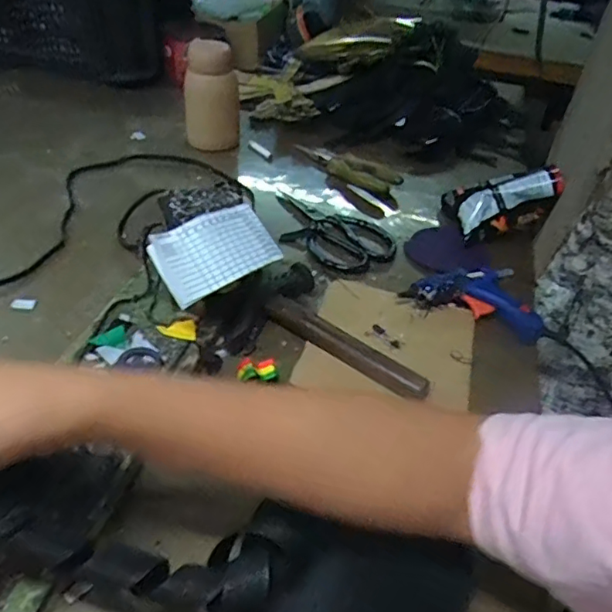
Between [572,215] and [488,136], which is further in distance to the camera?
[488,136]

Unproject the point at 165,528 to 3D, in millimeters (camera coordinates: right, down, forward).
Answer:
(-96, 153, 389)

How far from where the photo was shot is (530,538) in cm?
27.2

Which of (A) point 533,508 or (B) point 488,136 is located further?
(B) point 488,136

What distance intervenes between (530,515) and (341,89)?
2.618 feet

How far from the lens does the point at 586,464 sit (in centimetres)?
25.6

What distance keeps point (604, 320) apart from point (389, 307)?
208mm

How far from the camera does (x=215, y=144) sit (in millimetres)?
824

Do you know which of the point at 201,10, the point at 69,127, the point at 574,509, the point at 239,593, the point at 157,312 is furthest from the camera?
the point at 201,10

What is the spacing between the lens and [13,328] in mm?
523

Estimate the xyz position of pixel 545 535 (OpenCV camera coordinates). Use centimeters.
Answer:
(11.2, 10.7, 26.5)

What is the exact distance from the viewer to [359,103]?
90.4 cm

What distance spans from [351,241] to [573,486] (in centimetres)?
44.8

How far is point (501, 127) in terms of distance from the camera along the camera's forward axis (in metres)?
0.886

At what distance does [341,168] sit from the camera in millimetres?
790

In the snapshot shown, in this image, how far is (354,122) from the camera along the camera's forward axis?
93.5 cm

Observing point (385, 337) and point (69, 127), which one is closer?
point (385, 337)

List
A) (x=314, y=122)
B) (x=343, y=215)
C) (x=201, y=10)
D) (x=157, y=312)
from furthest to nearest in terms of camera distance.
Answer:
(x=201, y=10)
(x=314, y=122)
(x=343, y=215)
(x=157, y=312)

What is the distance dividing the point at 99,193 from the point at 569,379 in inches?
23.27

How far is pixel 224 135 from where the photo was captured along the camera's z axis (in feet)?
2.673

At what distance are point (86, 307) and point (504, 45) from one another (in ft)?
4.123

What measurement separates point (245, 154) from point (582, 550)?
702mm

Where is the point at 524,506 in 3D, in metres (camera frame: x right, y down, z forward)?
(0.103, 0.095, 0.269)
